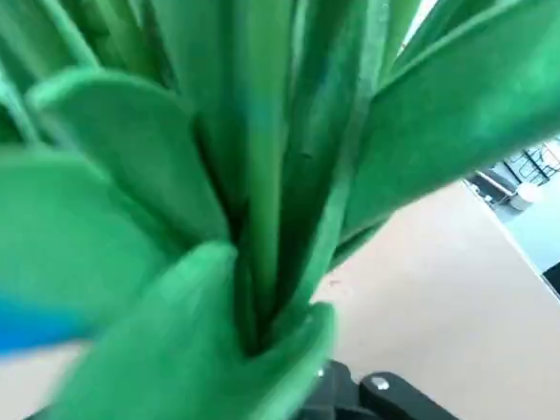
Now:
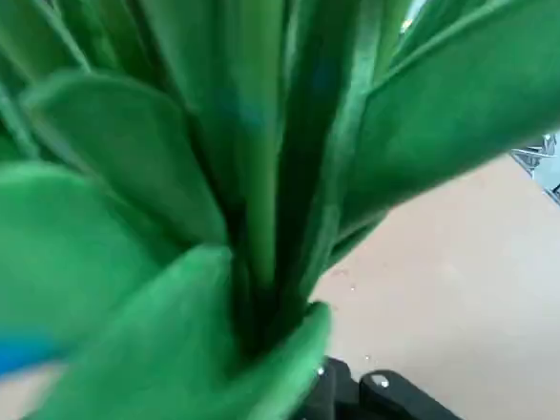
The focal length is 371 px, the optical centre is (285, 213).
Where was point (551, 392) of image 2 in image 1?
[478, 350]
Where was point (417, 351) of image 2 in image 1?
[393, 334]
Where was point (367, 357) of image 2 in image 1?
[361, 342]
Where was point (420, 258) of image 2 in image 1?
[391, 263]
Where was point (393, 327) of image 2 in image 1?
[376, 319]
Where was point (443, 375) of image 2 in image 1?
[411, 348]
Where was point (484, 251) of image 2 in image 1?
[436, 253]
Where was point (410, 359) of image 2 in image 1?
[389, 340]
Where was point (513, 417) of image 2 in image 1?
[455, 369]
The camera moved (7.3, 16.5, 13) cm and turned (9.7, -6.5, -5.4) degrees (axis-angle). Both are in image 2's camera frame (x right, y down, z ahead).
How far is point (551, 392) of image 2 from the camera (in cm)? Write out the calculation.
In image 1: (478, 350)
Lens distortion: small
With the camera's turn undone = (478, 350) rotated by (-9.7, 6.5, 5.4) degrees = (537, 464)
Shift in y = 464 − 392 = 72 px
Pixels from centre = 464 − 213 = 251 px
Depth = (focal length × move down − pixels from centre × move ahead) ÷ shift = (371 × 16.5 − 251 × 13) ÷ 72 = (6121.5 − 3263) ÷ 72 = 2858.5 ÷ 72 = 39.7 cm
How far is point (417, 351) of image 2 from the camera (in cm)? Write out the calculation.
In image 1: (393, 334)
Lens distortion: small
With the camera's turn undone = (393, 334) rotated by (-9.7, 6.5, 5.4) degrees = (434, 428)
Shift in y = 428 − 351 = 77 px
Pixels from centre = 428 − 213 = 215 px
Depth = (focal length × move down − pixels from centre × move ahead) ÷ shift = (371 × 16.5 − 215 × 13) ÷ 77 = (6121.5 − 2795) ÷ 77 = 3326.5 ÷ 77 = 43.2 cm
